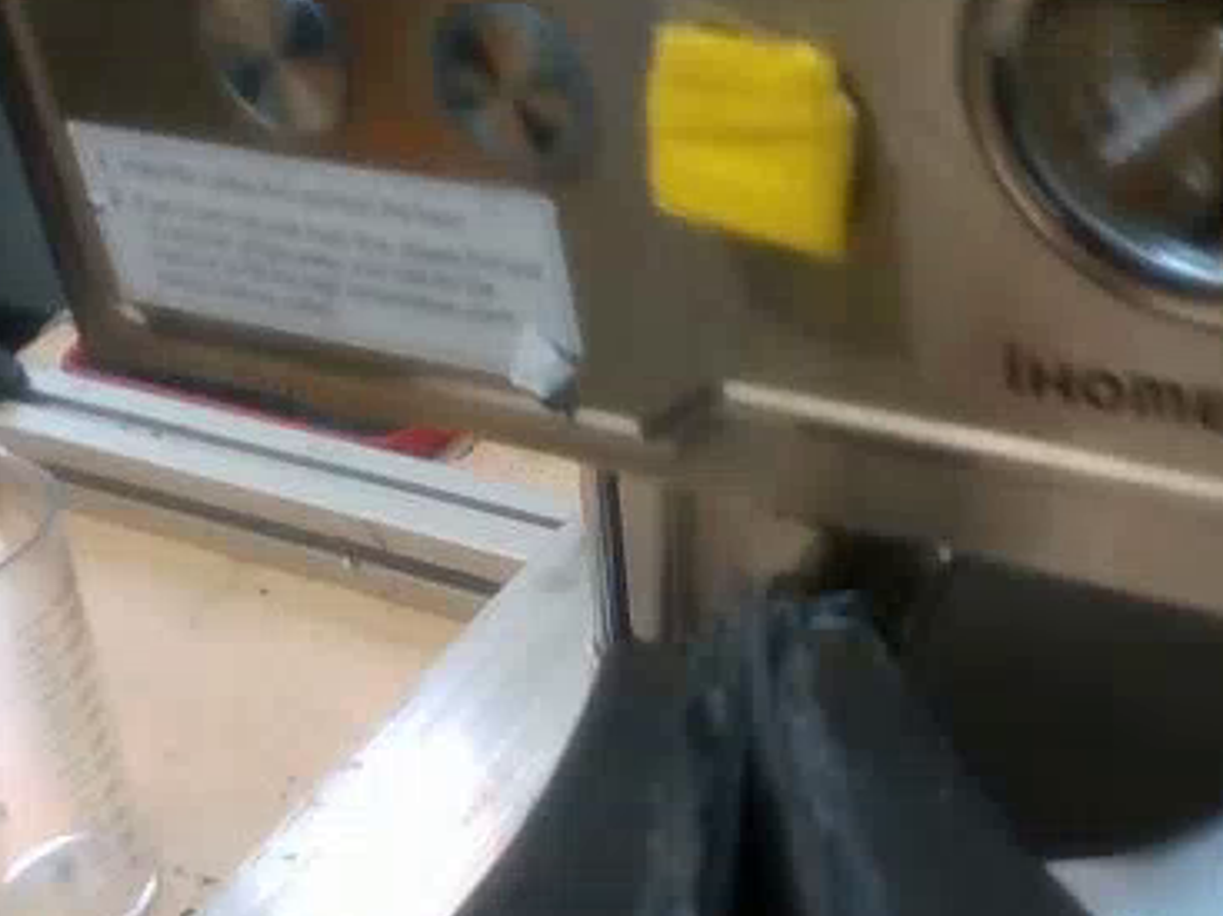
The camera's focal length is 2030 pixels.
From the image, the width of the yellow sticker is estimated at two centimetres.
